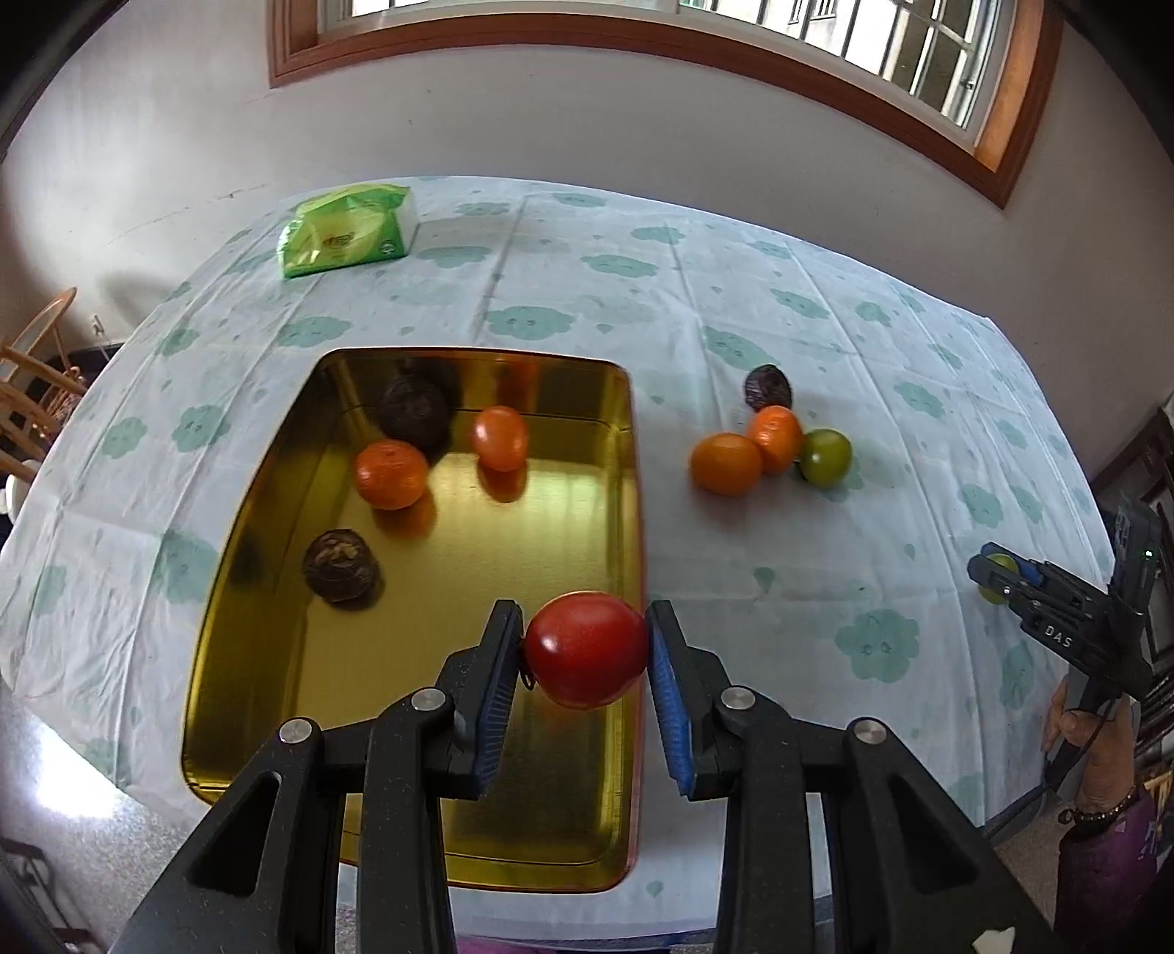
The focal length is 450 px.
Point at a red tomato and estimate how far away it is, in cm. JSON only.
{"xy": [585, 650], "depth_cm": 10.0}
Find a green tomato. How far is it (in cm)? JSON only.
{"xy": [826, 457], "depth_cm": 24.2}
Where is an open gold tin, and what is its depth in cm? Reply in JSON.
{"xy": [243, 558], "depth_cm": 15.8}
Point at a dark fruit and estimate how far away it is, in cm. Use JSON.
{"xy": [767, 387], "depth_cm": 27.0}
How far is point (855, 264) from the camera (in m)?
0.505
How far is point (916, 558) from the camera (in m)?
0.241
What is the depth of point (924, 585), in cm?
23.0
